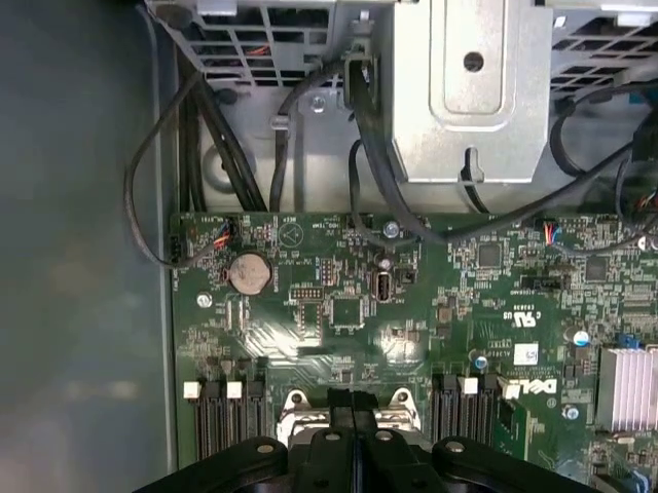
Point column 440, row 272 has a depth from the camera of 0.21m.
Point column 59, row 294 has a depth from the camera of 0.12m.
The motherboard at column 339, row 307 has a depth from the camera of 0.21m.
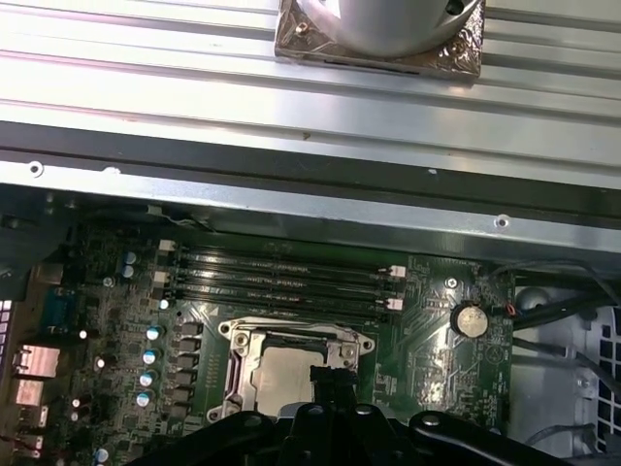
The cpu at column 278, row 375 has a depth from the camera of 0.25m.
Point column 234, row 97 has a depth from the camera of 0.30m.
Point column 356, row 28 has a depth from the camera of 0.28m.
